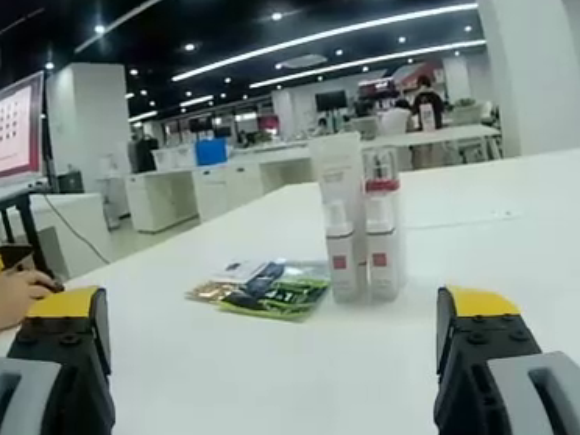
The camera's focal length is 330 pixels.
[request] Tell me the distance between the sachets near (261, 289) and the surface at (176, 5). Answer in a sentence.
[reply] The distance is about 4.13 m.
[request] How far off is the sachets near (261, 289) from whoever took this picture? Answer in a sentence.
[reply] The depth is 0.44 m.
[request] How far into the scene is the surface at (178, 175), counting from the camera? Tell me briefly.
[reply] 3.68 m.
